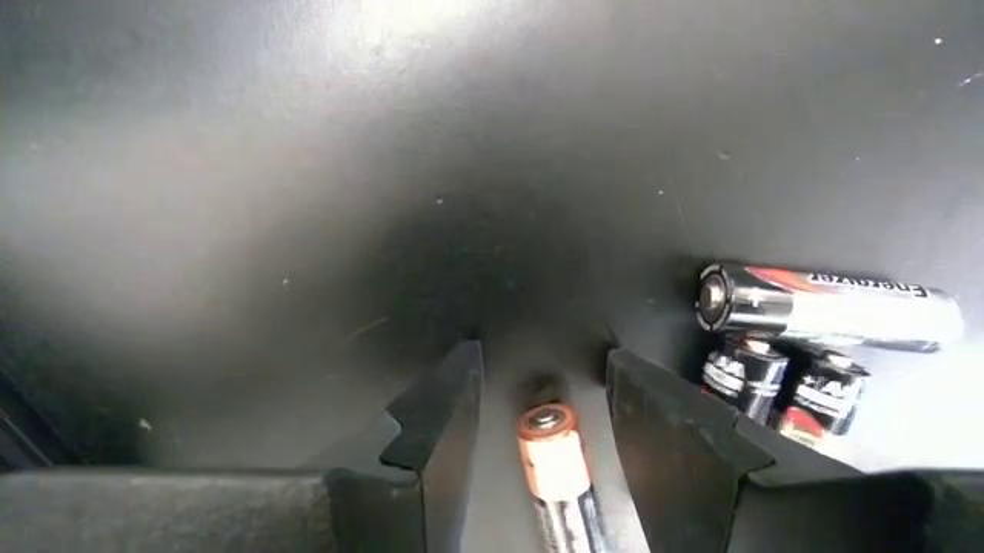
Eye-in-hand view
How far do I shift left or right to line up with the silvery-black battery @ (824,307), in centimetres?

right by 5.3

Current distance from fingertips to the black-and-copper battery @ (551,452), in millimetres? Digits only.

18

